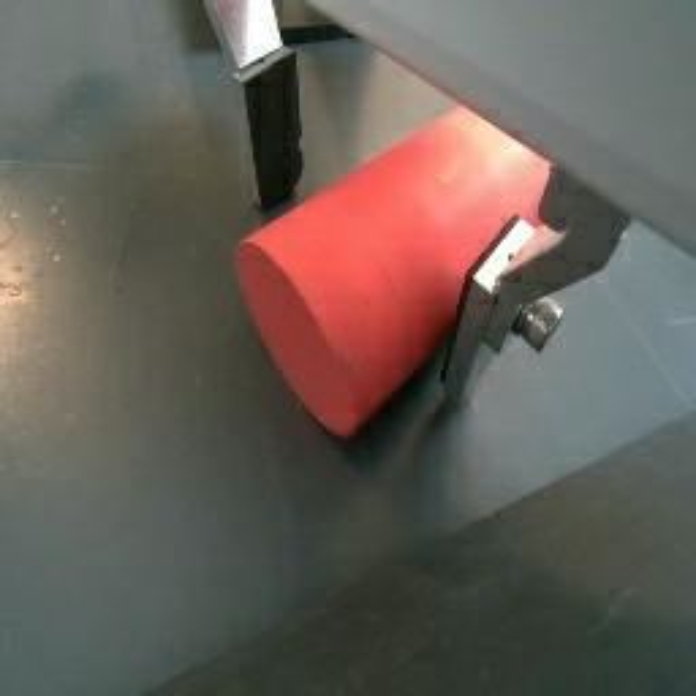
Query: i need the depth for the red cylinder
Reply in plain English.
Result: Depth: 0.107 metres.
